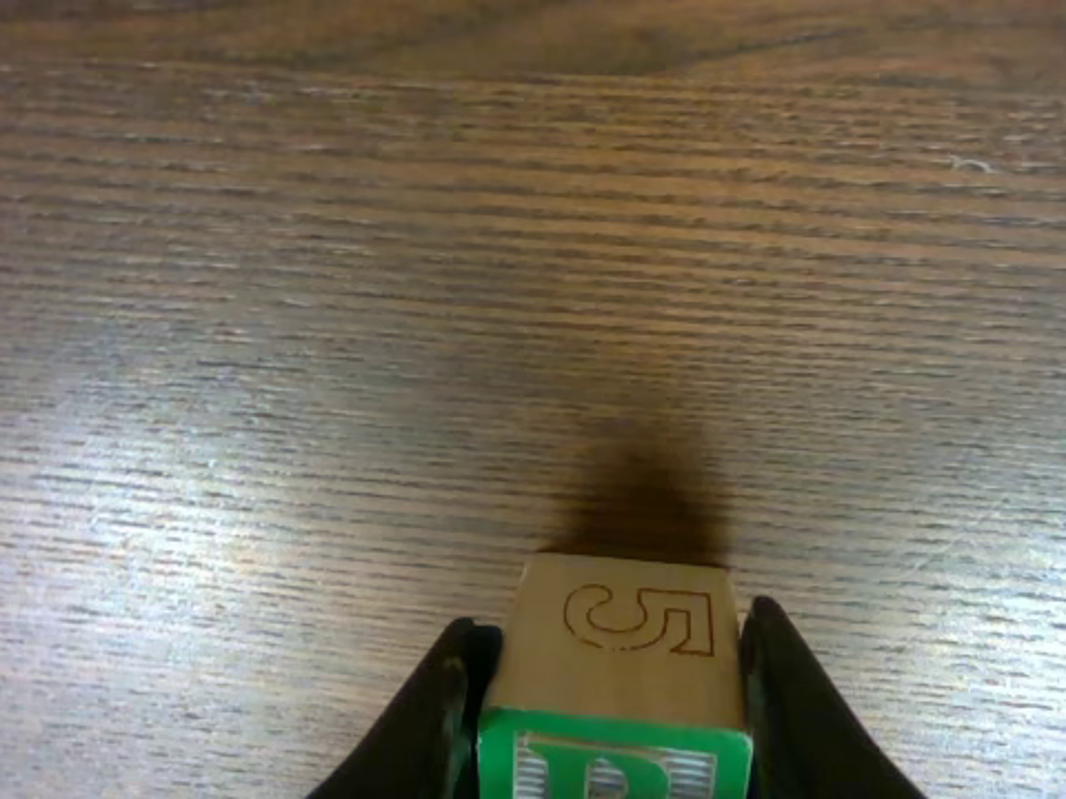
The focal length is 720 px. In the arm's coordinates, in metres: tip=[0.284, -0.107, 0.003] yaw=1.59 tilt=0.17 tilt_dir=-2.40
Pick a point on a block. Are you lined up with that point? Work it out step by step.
Block: pixel (611, 713)
Spot straight below the gripper: (587, 656)
Error right in the image ≈ 0.005 m
Error up in the image ≈ 0.008 m, ignoring height (the point only appears below the landing spot because of the viewpoint)
Image right, in the arm's axes = (cos(yaw), sin(yaw)) = (cos(1.59), sin(1.59)) = (-0.019, 1.000)
Image up, in the arm's axes = (-sin(yaw), cos(yaw)) = (-1.000, -0.019)
Move = error right * image right + error up * image up = 0.005 * (-0.019, 1.000) + 0.008 * (-1.000, -0.019) = (-0.008, 0.005) m
Goal = tip + move = (0.284, -0.107) + (-0.008, 0.005) = (0.276, -0.102) m
Length of the move = sqrt((-0.008)^2 + 0.005^2) = 0.009 m
Lined up (within 0.02 m)? 0.009 < 0.02, so yes
